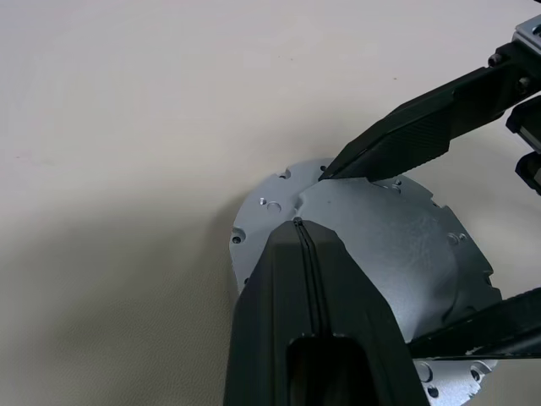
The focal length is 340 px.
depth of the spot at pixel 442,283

~11.1 centimetres.

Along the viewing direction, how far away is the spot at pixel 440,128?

~12.4 centimetres.

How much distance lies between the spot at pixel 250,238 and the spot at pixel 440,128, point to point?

~8.0 centimetres.

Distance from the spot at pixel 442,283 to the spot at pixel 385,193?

~3.8 centimetres.

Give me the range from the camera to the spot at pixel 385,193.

~12.9 centimetres.

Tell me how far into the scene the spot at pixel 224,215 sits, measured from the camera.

~16.2 centimetres.

